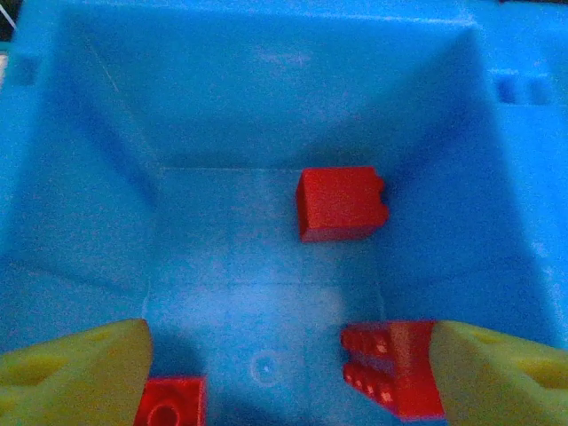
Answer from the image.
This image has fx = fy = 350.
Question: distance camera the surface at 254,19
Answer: 10.9 cm.

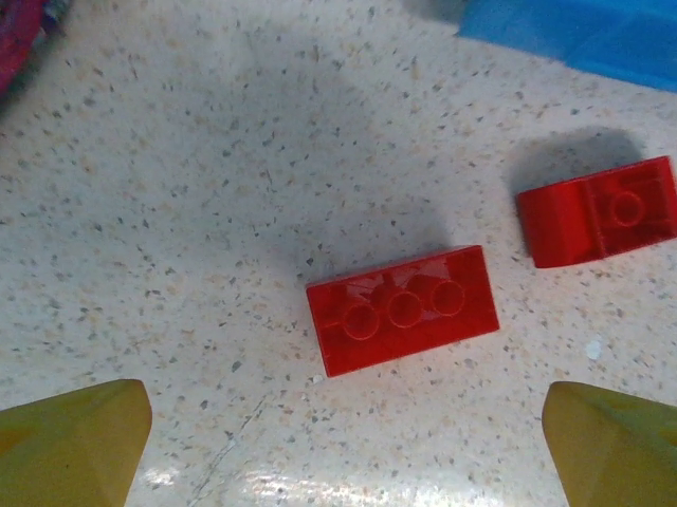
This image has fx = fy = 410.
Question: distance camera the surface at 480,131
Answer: 16.9 cm.

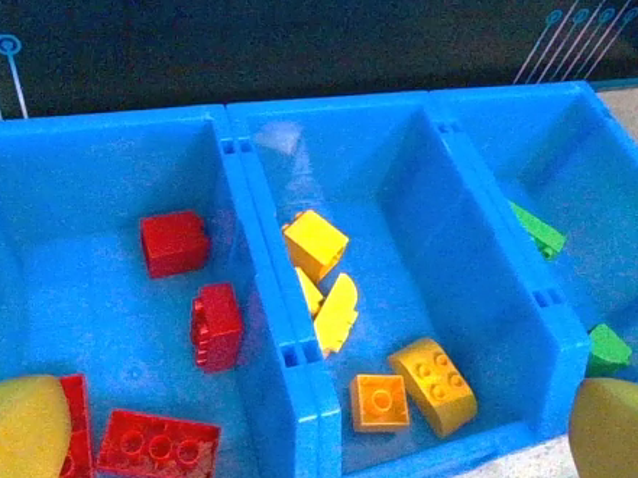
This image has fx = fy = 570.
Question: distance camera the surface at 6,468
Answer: 7.9 cm.

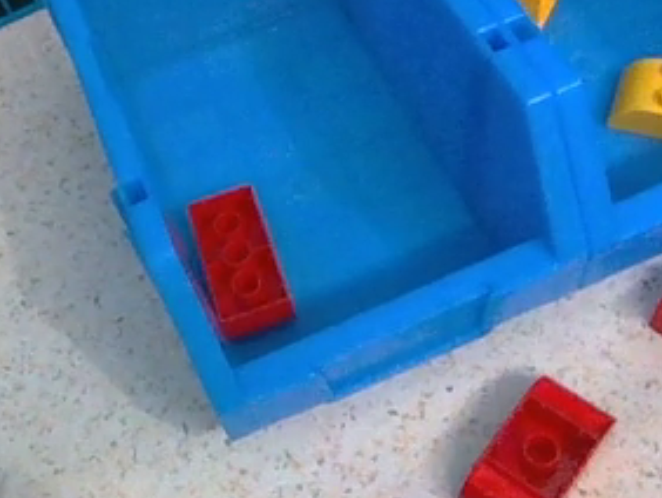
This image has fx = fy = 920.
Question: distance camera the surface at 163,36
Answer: 47.6 cm.

